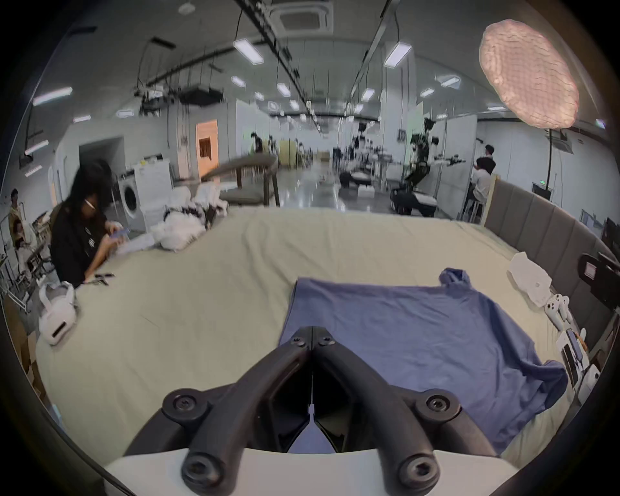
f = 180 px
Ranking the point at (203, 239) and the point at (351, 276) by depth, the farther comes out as the point at (203, 239).
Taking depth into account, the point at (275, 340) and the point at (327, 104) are 8.29 m apart.
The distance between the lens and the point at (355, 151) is 3.52 m.
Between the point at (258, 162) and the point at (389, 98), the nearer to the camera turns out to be the point at (258, 162).
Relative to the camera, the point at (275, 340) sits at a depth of 0.28 m.
